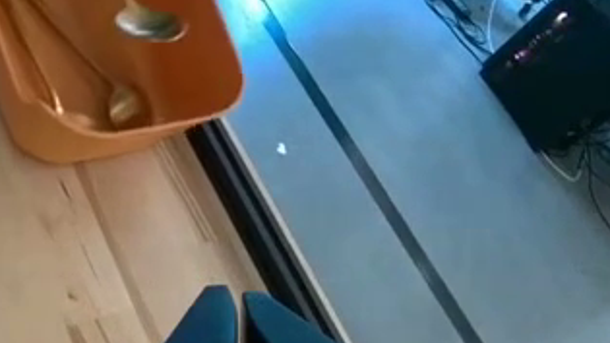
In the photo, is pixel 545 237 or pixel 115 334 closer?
pixel 115 334

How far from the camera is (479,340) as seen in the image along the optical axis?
193.2cm

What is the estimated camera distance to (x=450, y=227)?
2188 millimetres

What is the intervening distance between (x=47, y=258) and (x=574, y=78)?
269.8cm

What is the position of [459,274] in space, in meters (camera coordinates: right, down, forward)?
(0.472, 0.325, 2.067)

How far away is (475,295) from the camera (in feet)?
6.708

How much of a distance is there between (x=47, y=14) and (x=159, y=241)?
0.194 meters

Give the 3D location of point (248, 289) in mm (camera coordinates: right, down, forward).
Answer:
(-38, 77, 406)

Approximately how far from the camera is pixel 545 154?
2877 millimetres

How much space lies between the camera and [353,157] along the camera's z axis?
2117mm

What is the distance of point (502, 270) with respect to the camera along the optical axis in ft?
7.241

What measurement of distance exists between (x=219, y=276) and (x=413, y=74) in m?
2.355

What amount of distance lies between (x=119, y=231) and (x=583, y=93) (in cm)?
263.1

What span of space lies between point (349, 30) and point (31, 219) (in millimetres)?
2339

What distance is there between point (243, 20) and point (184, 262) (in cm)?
195.3

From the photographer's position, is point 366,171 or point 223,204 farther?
point 366,171

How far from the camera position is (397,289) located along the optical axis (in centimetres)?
186.4

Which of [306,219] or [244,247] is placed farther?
[306,219]

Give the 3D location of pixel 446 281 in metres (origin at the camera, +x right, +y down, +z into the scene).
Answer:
(0.420, 0.341, 2.011)

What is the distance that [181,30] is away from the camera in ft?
1.412

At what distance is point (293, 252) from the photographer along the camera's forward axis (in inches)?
16.69

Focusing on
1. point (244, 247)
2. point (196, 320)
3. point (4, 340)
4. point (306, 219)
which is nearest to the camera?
point (196, 320)

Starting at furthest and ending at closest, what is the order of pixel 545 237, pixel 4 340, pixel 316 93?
1. pixel 545 237
2. pixel 316 93
3. pixel 4 340
